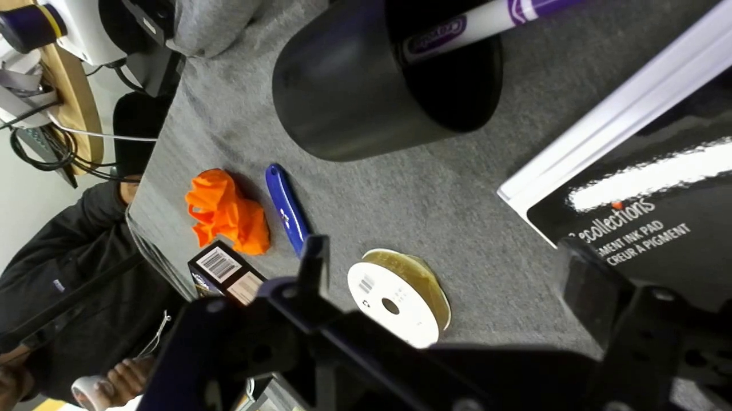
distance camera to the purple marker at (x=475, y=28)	7.7 inches
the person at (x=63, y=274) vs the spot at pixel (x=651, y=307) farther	the person at (x=63, y=274)
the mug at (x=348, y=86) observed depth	7.4 inches
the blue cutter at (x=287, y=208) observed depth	17.1 inches
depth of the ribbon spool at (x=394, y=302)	15.0 inches
